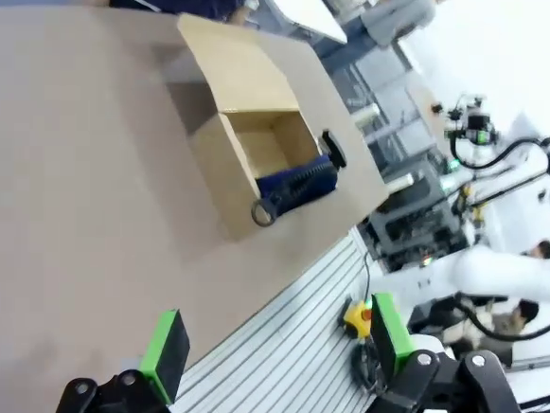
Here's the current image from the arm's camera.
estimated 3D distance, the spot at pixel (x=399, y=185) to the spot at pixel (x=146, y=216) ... 129 cm
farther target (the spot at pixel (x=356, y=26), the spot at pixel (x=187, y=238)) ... the spot at pixel (x=356, y=26)
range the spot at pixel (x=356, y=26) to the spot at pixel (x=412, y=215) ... 172 cm
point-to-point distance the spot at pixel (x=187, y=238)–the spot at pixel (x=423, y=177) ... 234 cm
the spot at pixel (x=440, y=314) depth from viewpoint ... 234 cm
